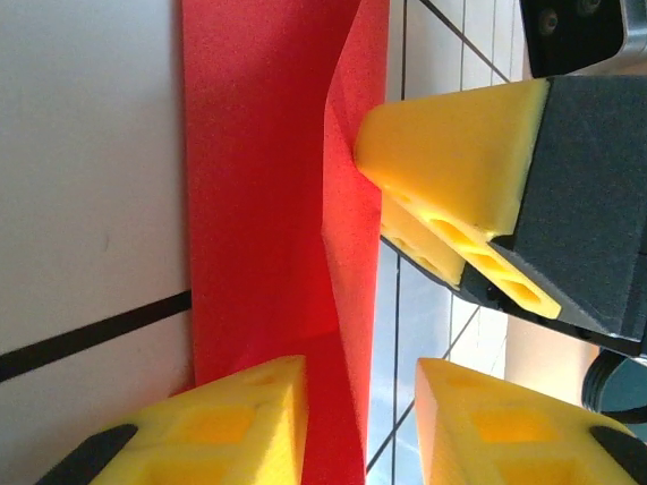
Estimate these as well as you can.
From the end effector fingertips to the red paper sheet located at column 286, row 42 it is 83 millimeters.
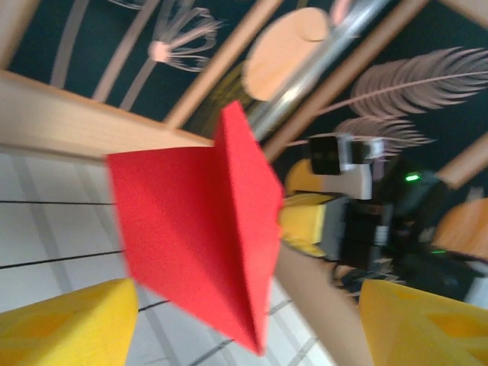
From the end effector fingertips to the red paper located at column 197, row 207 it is 159 millimeters.
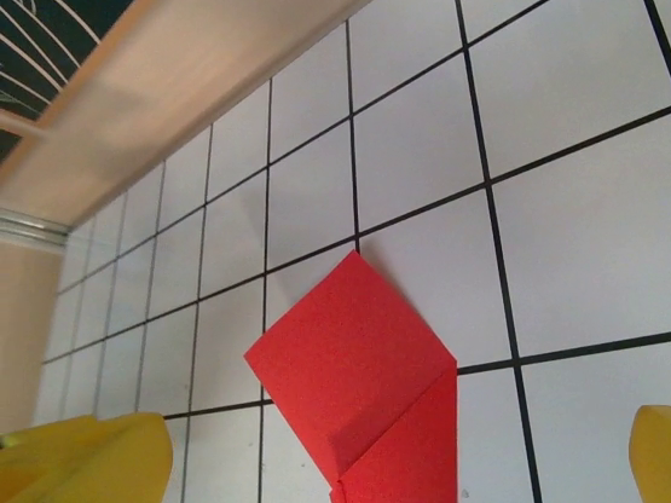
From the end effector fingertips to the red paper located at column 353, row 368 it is 198 millimeters.
